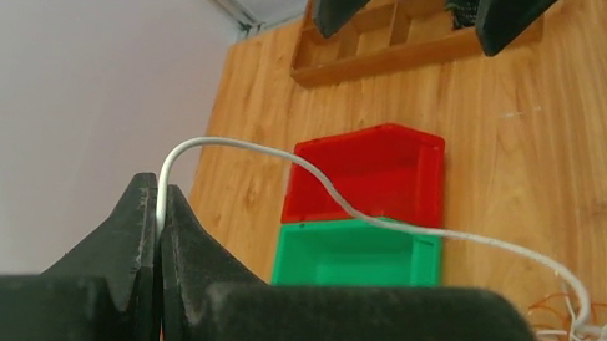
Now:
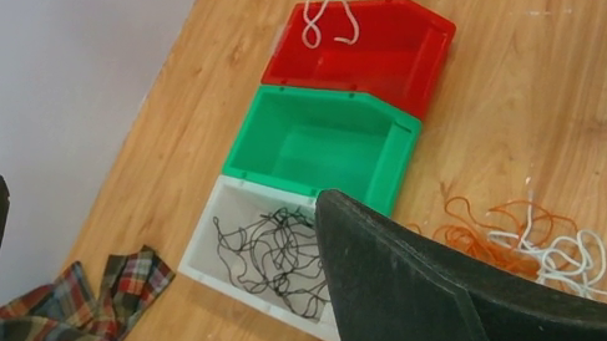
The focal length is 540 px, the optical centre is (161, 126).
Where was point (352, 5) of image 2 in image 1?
[345, 137]
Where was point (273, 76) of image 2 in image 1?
[291, 215]
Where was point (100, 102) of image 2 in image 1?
hidden
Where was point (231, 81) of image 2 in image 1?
[251, 223]
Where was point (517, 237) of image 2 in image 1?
[566, 332]
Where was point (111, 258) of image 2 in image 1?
out of view
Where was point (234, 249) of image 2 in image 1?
out of view
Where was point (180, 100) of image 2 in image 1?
hidden
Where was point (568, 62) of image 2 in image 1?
[554, 154]
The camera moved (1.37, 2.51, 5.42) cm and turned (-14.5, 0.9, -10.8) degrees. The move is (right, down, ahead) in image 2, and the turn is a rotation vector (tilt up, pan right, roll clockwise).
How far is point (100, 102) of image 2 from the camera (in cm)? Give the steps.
Same point in image 1: hidden, so can't triangulate
Depth by eye ≈ 85.2 cm
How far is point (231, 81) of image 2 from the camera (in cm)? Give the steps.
Same point in image 1: (251, 223)
Lens distortion: small
Corrected for the turn = (251, 223) rotated by (14.5, -0.9, 10.8) degrees = (234, 100)
Parallax in y = 100 − 81 = 19 px
Pixels from centre = 100 − 126 = -26 px
Depth = (focal length × move down − pixels from centre × move ahead) / parallax = (540 × 2.51 − (-26) × 5.42) / 19 = (1355.4 − (-140.92)) / 19 = 1496.32 / 19 = 78.8 cm
